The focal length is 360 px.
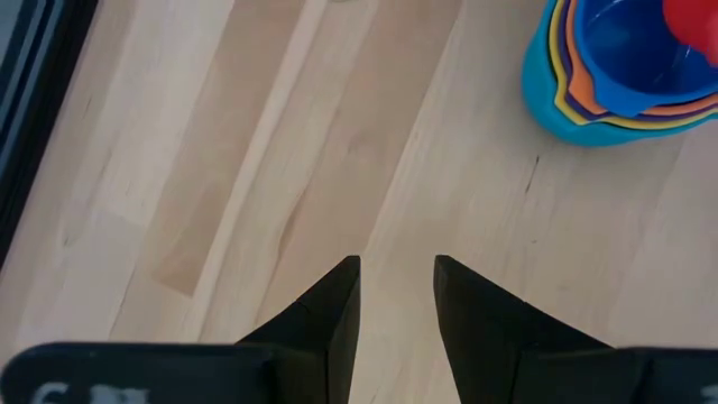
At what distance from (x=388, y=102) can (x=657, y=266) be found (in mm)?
175

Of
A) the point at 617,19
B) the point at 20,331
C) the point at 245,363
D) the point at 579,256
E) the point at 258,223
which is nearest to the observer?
the point at 245,363

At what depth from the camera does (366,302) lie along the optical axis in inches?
8.52

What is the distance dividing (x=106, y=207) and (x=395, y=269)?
0.200 metres

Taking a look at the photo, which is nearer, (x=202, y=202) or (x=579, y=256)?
(x=579, y=256)

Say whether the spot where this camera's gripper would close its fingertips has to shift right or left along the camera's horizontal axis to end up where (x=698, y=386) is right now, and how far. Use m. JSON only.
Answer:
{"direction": "right", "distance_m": 0.023}

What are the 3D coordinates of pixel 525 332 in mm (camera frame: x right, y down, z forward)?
(28, 22, 62)

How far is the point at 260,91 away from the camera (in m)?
0.233

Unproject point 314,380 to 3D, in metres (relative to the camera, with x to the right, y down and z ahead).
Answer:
(-0.007, 0.024, 0.051)

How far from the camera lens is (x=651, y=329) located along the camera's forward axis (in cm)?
19.4

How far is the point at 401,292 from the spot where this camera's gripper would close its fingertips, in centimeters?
11.0

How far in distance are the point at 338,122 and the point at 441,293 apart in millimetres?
152

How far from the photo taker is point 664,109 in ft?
0.463

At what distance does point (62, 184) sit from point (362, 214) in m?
0.214

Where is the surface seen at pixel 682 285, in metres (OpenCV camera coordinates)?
(0.172, 0.043, 0.192)

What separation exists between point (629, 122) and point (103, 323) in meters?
0.319

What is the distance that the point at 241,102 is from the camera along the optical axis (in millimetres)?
234

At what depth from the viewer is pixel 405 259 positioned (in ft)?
0.703

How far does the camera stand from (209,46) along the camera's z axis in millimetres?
240

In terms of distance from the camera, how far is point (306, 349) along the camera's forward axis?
56mm

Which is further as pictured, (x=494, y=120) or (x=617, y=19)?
(x=494, y=120)

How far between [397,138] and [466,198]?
0.054 metres

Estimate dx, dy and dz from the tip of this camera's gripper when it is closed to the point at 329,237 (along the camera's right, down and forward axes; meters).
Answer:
(-0.030, 0.000, 0.112)

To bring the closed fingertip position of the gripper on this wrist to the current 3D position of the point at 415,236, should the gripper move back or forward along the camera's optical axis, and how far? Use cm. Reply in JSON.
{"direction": "forward", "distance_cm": 10.5}

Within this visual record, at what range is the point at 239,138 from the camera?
234 millimetres

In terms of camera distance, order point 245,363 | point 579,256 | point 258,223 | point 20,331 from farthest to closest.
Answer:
1. point 20,331
2. point 258,223
3. point 579,256
4. point 245,363

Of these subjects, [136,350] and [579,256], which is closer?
[136,350]
